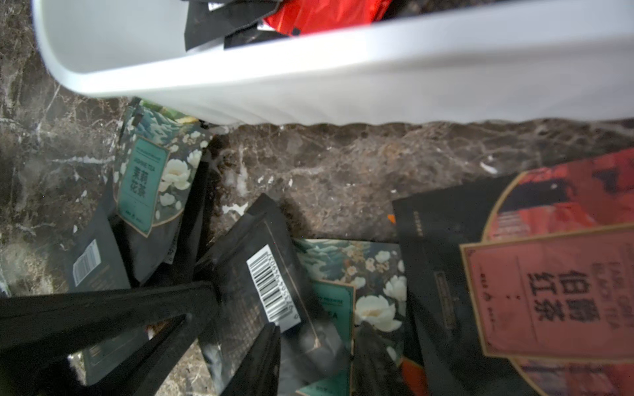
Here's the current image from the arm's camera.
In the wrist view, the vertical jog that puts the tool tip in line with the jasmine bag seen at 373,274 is 2 cm up.
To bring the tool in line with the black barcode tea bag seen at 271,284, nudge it left.
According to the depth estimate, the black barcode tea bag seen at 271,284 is 11 cm from the camera.
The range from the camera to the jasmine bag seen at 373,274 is 10 cm.
